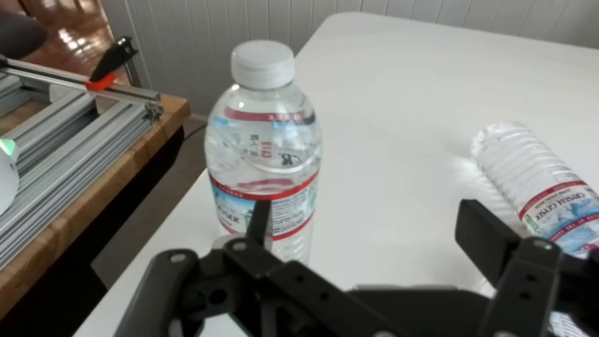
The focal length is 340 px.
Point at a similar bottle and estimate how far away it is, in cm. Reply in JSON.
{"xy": [538, 176], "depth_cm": 31.5}
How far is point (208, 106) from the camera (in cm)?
173.4
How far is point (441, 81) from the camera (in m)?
0.543
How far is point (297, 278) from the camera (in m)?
0.090
